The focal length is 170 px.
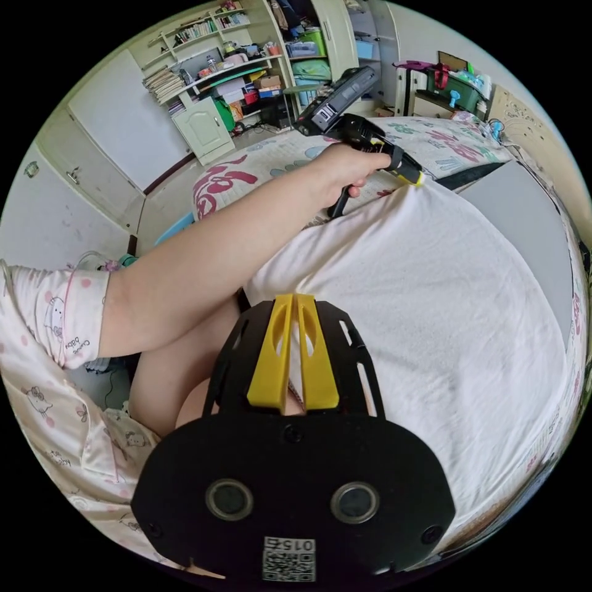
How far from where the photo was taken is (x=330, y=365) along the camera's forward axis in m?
0.072

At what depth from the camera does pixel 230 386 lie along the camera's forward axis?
0.209 feet

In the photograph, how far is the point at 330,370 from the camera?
71mm

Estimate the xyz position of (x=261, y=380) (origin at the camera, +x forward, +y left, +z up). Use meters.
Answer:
(0.067, 0.014, -0.032)

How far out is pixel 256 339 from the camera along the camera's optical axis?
0.278ft

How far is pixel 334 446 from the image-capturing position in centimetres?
4.1

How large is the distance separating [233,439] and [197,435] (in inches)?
0.50

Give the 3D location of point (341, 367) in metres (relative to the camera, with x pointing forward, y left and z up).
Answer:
(0.071, -0.020, -0.028)

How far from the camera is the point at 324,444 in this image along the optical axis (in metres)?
0.042

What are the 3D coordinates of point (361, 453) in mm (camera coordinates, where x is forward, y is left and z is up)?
(38, -19, -44)

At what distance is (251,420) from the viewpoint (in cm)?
4.8

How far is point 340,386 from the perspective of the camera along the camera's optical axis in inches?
2.52

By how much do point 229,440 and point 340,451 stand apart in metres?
0.034

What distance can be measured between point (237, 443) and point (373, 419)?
1.74 inches

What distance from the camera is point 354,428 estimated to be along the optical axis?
0.148 ft
